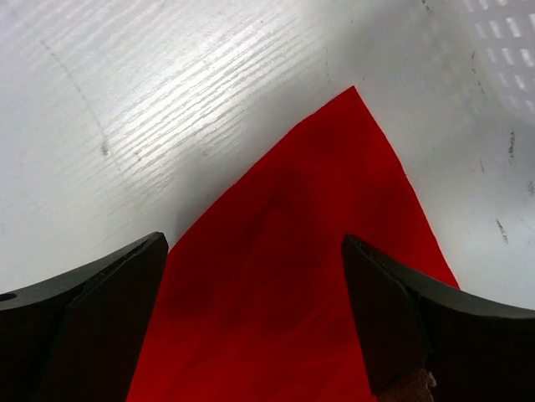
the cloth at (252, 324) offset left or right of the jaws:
left by 0.2 centimeters
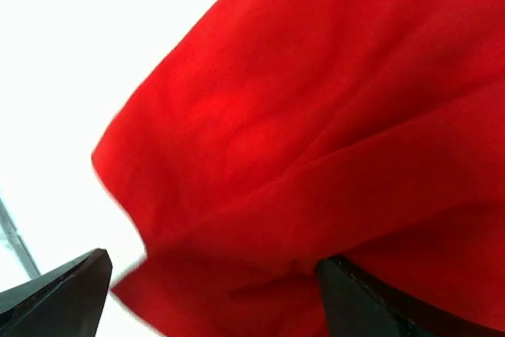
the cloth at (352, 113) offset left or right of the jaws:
right by 4.4 centimeters
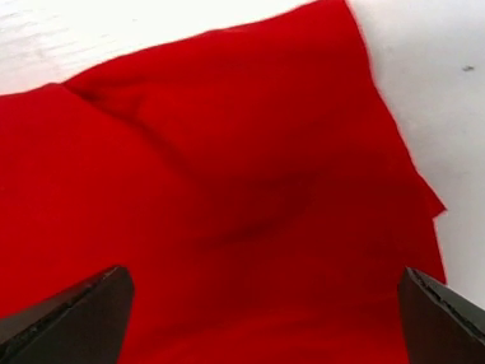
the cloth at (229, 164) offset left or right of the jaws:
left by 1.9 centimeters
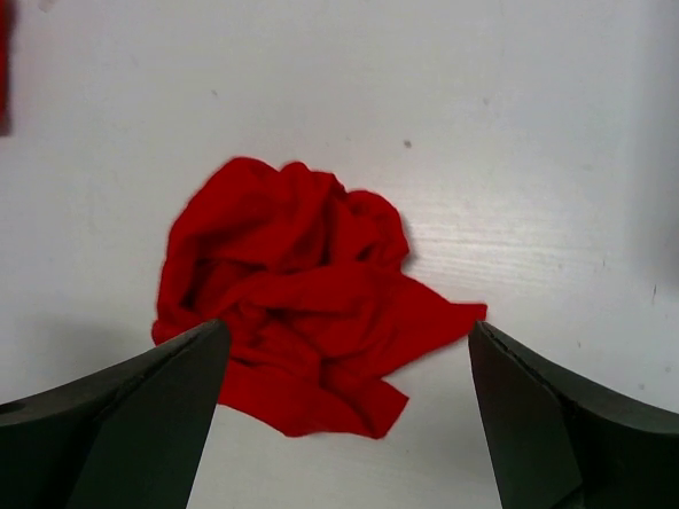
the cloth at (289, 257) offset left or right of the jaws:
left by 4.9 centimeters
